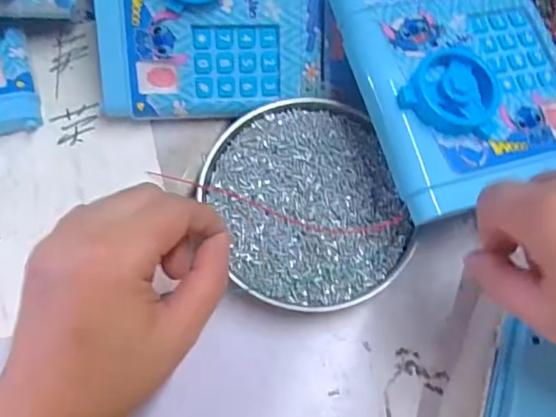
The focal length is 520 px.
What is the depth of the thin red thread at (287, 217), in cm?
33.2
